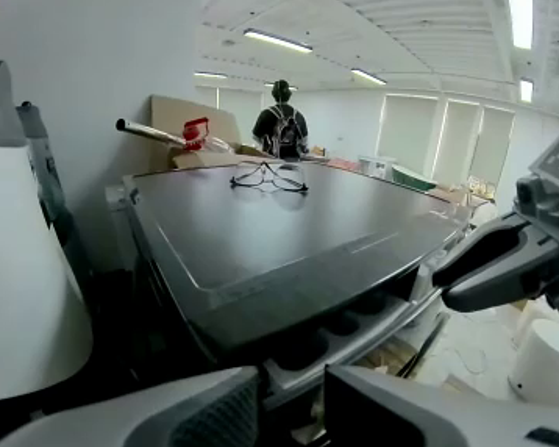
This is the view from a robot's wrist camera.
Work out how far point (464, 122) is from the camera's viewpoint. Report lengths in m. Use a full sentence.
Along the camera's viewing axis, point (464, 122) is 4.525 m out.

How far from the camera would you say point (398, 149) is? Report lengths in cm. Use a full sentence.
From where the picture was taken, point (398, 149) is about 562.5 cm away.

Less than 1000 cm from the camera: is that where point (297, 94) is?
yes

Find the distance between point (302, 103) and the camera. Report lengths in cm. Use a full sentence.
Looking through the camera, point (302, 103) is about 672.6 cm away.

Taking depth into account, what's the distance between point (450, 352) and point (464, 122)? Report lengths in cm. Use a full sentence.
The straight-line distance between point (450, 352) and point (464, 122) is 557.8 cm.

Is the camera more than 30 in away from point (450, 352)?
yes

